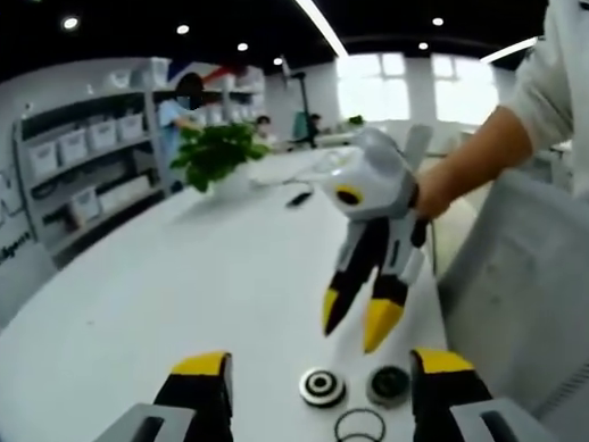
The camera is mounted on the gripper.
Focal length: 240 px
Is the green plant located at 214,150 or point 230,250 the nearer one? point 230,250
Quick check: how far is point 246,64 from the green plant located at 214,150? approximately 4.546 m
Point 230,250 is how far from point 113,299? approximately 0.295 m
